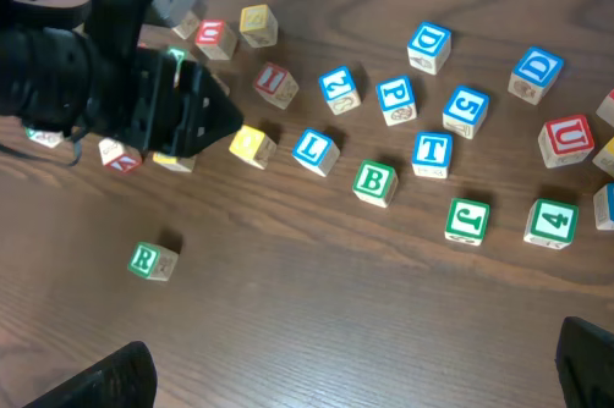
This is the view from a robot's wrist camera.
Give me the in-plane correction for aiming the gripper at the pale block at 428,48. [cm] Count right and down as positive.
+7.7, -6.3
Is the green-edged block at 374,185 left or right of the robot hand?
right
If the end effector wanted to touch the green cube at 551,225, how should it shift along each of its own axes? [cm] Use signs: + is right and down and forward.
+15.8, +5.9, +20.1
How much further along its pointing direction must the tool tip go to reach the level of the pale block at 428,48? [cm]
32.1
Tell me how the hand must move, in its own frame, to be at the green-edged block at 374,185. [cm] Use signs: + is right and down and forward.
+2.7, +4.6, +25.3
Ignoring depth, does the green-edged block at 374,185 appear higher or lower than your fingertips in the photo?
higher
